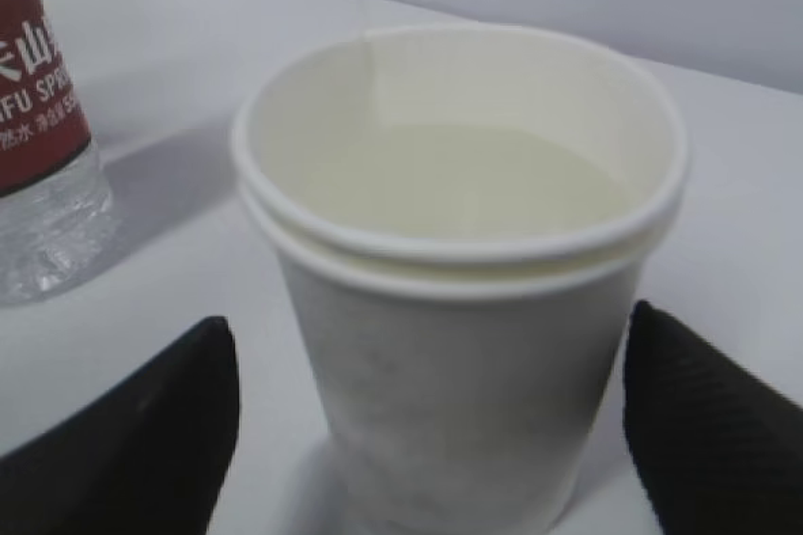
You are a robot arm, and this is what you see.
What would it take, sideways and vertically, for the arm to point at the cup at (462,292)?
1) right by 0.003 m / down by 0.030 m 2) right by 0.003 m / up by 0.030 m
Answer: 2
